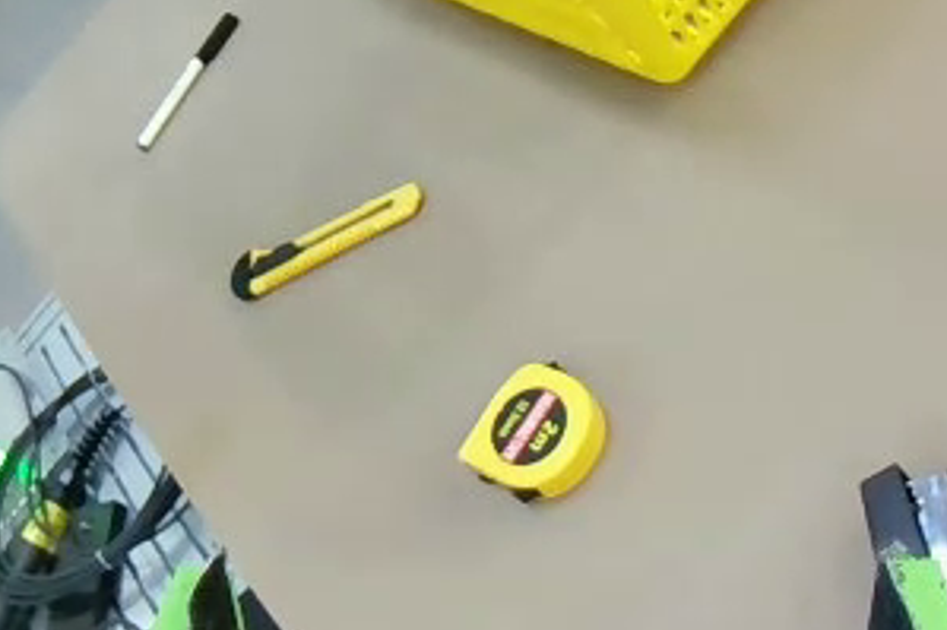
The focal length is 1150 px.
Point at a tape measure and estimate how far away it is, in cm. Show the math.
Location: (533, 432)
Endpoints: (503, 490), (580, 381)
Span in the image = √((580 − 503)² + (490 − 381)²) = 133 px
Actual span ≈ 6.0 cm
Depth = focal length × actual span ÷ span in the image = 1150 × 6.0 ÷ 133 = 51.9 cm
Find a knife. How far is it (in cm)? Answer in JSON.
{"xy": [321, 239], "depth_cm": 69.7}
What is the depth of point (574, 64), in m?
0.681
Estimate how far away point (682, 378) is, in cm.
52.2
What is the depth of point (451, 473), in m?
0.557
